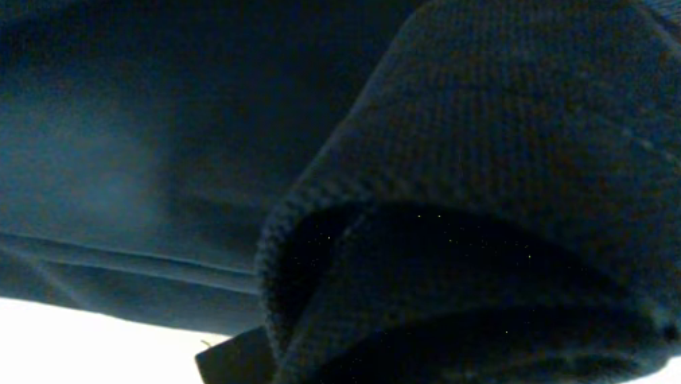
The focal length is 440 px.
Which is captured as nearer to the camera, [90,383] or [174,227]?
[174,227]

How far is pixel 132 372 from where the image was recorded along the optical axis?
22.1 cm

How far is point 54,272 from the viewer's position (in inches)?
6.77

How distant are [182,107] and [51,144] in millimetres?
45

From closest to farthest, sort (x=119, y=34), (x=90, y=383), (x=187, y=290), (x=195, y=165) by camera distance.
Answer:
1. (x=119, y=34)
2. (x=195, y=165)
3. (x=187, y=290)
4. (x=90, y=383)

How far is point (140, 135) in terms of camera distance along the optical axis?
0.140 meters

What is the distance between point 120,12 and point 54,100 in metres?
0.035

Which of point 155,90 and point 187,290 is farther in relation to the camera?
point 187,290

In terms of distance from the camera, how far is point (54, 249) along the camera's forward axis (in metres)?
0.164

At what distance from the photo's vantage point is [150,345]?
8.26 inches

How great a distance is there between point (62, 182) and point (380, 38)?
11.5 centimetres

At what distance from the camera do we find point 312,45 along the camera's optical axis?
0.430ft

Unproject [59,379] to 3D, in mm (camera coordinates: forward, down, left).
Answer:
(231, 103, 155)

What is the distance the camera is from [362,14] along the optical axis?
0.126 metres

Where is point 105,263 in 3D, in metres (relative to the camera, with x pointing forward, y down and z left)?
(0.168, 0.028, 0.093)

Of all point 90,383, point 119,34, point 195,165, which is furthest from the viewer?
point 90,383

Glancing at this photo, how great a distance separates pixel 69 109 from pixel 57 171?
2.4cm

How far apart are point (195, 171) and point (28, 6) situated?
0.213ft

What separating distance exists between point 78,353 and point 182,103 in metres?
0.164

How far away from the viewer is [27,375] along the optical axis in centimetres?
23.3

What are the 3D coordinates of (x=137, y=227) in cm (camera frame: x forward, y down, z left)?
(15.6, 1.3, 7.4)

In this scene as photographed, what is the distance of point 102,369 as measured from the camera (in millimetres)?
223

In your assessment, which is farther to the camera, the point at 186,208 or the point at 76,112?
the point at 186,208
